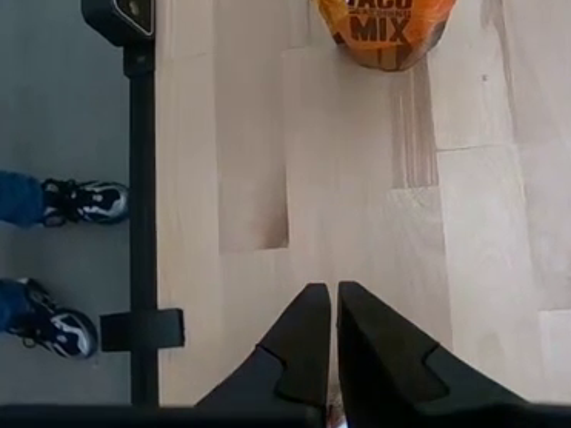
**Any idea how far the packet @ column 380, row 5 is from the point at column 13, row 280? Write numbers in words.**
one thousand one hundred eighty-five millimetres

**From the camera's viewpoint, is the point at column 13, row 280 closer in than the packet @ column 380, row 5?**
no

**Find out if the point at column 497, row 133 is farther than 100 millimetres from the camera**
yes

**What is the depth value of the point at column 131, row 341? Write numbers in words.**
three hundred nineteen millimetres

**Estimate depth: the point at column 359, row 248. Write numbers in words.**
three hundred four millimetres

